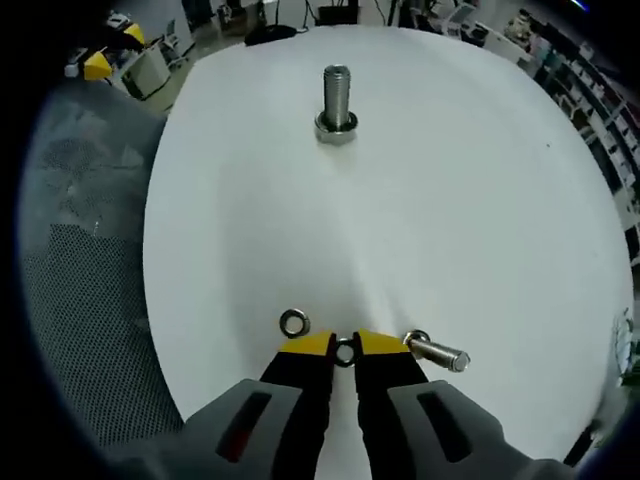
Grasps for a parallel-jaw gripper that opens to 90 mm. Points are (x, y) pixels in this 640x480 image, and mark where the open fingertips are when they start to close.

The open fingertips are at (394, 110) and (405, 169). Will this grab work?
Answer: No

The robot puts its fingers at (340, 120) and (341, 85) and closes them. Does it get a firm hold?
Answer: Yes

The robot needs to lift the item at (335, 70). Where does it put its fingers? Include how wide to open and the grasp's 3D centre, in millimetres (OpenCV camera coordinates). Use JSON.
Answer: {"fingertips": [[318, 92], [355, 110]], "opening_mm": 38, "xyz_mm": [0, -107, 138]}

